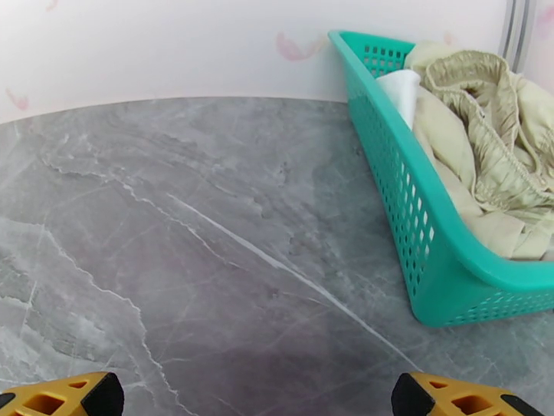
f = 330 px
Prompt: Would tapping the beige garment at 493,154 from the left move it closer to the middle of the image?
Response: No.

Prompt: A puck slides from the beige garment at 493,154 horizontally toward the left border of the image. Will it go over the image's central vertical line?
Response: Yes.

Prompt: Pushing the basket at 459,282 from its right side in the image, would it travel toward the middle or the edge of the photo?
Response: The middle.

